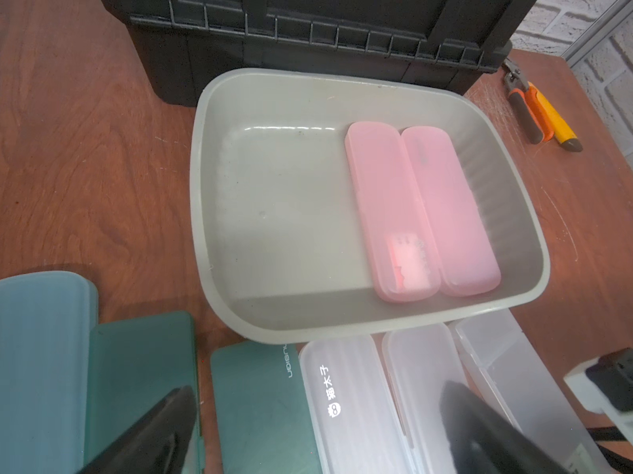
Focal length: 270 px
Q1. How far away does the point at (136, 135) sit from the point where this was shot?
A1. That's 0.292 m.

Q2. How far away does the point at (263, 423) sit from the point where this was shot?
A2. That's 0.199 m.

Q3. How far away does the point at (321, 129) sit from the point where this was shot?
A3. That's 0.339 m.

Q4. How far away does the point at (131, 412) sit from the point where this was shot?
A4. That's 0.186 m.

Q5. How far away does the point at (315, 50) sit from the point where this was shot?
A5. That's 0.266 m.

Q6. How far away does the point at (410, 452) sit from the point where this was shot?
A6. That's 0.227 m.

